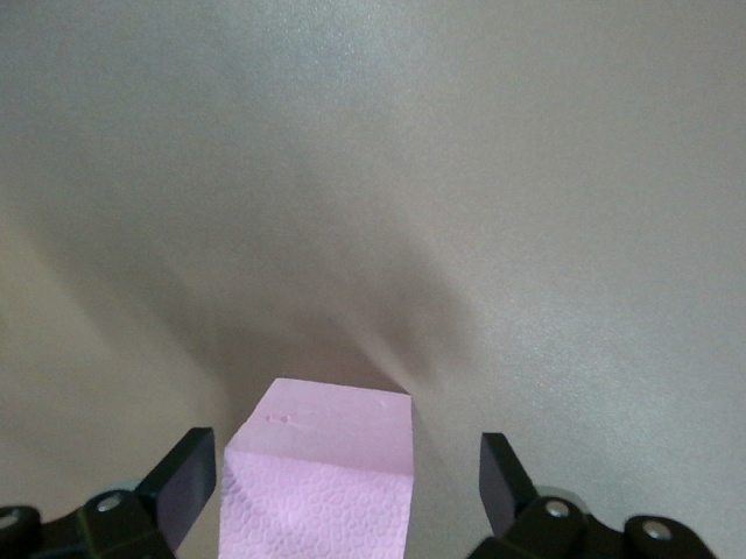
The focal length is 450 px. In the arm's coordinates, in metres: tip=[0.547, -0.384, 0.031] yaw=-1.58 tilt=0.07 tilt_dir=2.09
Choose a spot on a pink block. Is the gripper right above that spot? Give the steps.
Pink block: at (319, 468)
Going straight down, the gripper lands at: (348, 455)
Error right in the picture ≈ -0.003 m
Error up in the picture ≈ 0.013 m, ignoring height (the point only appears below the landing spot because of the viewpoint)
Picture right, in the arm's axes = (cos(yaw), sin(yaw)) = (cos(-1.58), sin(-1.58)) = (-0.009, -1.000)
Picture up, in the arm's axes = (-sin(yaw), cos(yaw)) = (1.000, -0.009)
Move = error right * picture right + error up * picture up = -0.003 * (-0.009, -1.000) + 0.013 * (1.000, -0.009) = (0.013, 0.003) m
New position = tip + move = (0.547, -0.384) + (0.013, 0.003) = (0.560, -0.381) m
Distance to move = sqrt(0.013^2 + 0.003^2) = 0.013 m
Lined up (within 0.02 m)? 0.013 < 0.02, so yes
